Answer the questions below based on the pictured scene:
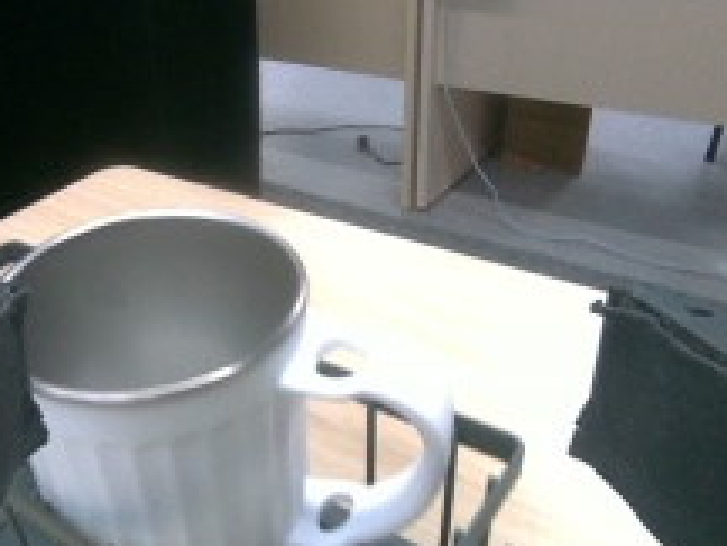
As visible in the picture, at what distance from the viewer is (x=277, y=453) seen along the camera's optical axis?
0.192 m

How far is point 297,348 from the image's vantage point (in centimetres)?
18.6

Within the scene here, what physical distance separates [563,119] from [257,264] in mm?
1897

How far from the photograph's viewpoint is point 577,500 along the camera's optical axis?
1.076ft

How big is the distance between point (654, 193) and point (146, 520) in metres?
1.952

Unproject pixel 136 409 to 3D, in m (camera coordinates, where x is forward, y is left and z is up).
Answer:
(0.156, 0.050, -0.030)

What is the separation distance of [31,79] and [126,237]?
1.095 meters

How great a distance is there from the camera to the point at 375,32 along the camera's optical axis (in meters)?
1.719

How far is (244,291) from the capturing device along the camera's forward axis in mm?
222

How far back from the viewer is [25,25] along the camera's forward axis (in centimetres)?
110.9

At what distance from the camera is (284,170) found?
6.822 feet

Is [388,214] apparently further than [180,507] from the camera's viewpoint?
Yes

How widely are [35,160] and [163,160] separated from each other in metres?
0.328

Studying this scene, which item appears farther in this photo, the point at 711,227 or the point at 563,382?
the point at 711,227

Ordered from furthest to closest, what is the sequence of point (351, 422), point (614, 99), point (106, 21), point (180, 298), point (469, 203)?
1. point (469, 203)
2. point (614, 99)
3. point (106, 21)
4. point (351, 422)
5. point (180, 298)

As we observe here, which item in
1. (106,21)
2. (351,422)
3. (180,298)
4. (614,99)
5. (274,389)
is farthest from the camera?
(614,99)

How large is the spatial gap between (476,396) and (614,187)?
1725 millimetres

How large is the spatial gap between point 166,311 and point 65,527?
7.5 cm

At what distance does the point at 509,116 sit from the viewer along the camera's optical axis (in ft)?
6.729

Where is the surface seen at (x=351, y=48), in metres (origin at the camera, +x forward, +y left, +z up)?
(1.770, 0.034, 0.537)

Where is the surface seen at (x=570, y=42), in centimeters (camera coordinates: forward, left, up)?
(153.7, -40.1, 45.9)

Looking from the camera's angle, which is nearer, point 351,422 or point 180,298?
point 180,298

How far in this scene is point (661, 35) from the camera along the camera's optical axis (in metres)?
1.459
